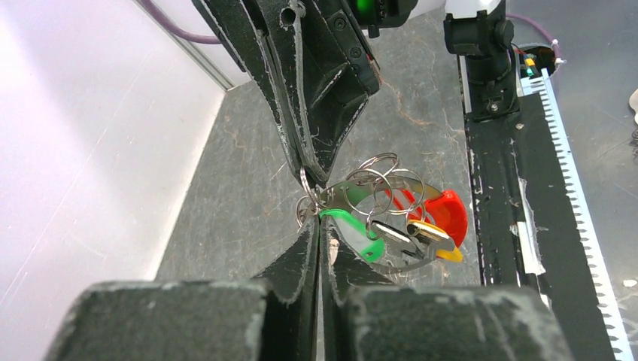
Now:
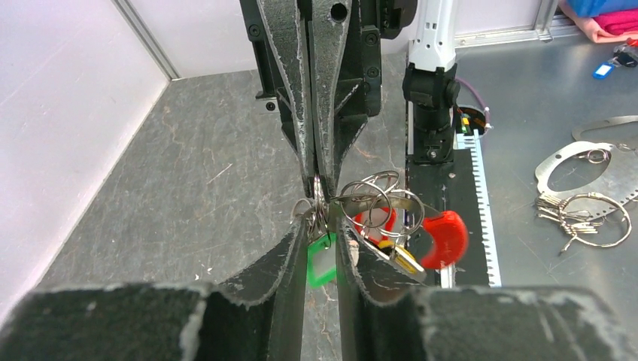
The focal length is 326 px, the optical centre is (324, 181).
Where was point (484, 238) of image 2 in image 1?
[569, 190]
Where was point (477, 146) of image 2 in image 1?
[547, 87]
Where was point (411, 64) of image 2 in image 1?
[449, 15]
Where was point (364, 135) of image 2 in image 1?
[415, 103]
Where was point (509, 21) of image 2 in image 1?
out of view
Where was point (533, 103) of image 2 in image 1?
[620, 19]
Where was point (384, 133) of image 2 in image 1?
[436, 96]
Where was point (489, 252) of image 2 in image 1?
[577, 205]
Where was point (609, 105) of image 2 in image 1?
out of view
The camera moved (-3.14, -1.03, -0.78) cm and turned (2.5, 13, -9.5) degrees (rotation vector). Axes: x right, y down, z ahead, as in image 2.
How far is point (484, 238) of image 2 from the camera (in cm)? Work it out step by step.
In image 1: (569, 190)
Lens distortion: small
Corrected for the turn = (569, 190) rotated by (-2.5, -13, 9.5) degrees = (465, 232)
Disparity in x = 465 − 484 = -19 px
Pixels from centre = 465 − 324 = 141 px
Depth = (focal length × move right − pixels from centre × move ahead) ÷ disparity = (326 × (-3.14) − 141 × (-0.78)) ÷ (-19) = (-1023.64 − (-109.98)) ÷ (-19) = -913.66 ÷ (-19) = 48.1 cm
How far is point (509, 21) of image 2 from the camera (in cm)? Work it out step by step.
In image 1: out of view, so can't triangulate
Depth ≈ 75.1 cm
